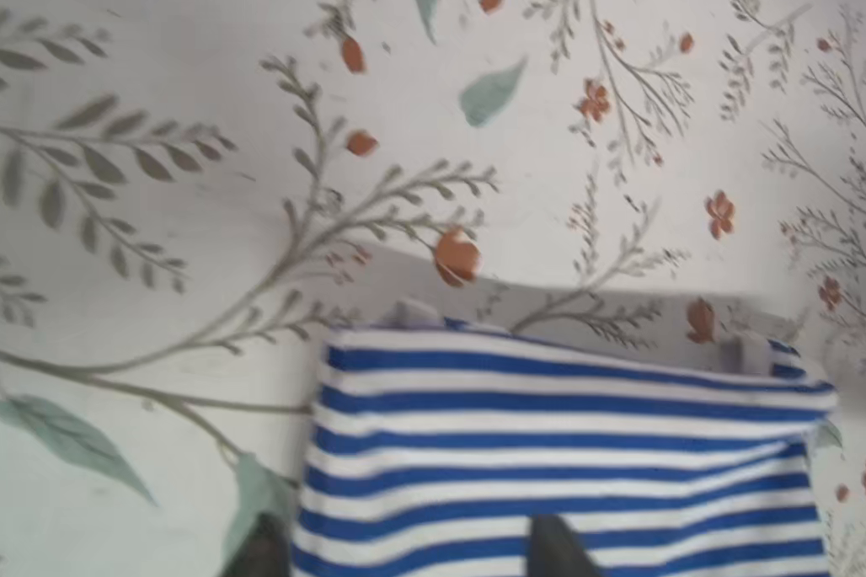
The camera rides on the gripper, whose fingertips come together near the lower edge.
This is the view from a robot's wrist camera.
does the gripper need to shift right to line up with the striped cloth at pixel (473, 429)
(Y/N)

Y

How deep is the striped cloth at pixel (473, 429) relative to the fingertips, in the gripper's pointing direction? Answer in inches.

1.9 in

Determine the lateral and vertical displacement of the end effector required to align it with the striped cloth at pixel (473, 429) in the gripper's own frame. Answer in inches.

0.6 in to the right; 0.9 in down

